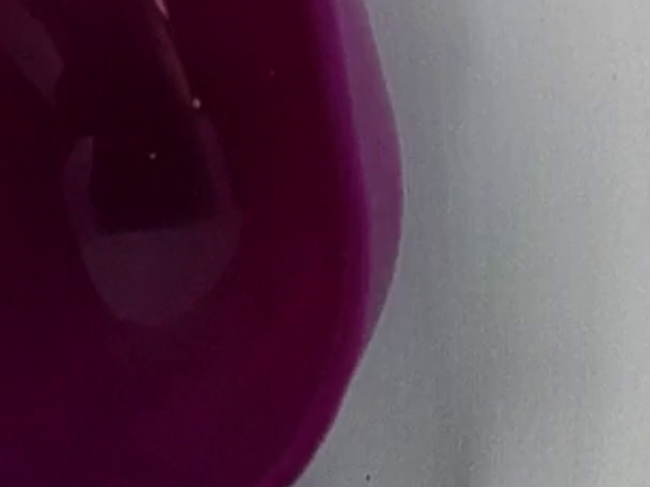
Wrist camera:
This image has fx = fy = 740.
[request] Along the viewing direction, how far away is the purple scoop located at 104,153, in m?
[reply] 0.100 meters
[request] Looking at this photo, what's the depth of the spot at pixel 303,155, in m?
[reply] 0.100 meters
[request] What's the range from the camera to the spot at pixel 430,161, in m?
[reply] 0.103 meters
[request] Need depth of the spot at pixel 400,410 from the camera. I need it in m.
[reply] 0.105 meters
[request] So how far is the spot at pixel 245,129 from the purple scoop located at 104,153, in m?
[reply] 0.020 meters
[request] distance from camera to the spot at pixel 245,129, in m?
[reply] 0.100 meters
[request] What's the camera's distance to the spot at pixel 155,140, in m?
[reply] 0.100 meters
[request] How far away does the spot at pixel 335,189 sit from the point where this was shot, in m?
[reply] 0.100 meters
